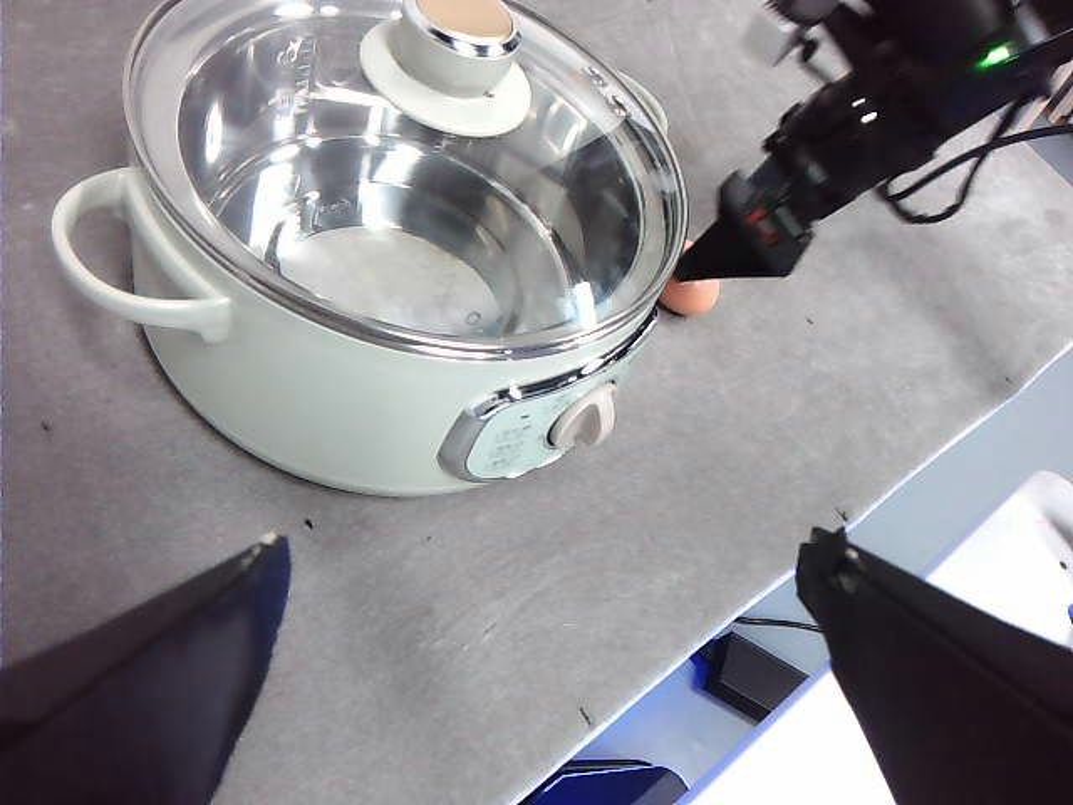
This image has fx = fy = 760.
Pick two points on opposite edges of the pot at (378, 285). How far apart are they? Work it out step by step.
Actual span ≈ 21.3 cm
Opposite edges: (129, 133), (645, 333)
Span in pixels = √((645 − 129)² + (333 − 133)²) = 553 px
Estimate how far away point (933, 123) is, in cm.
36.6
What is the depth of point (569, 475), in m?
0.427
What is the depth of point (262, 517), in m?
0.355
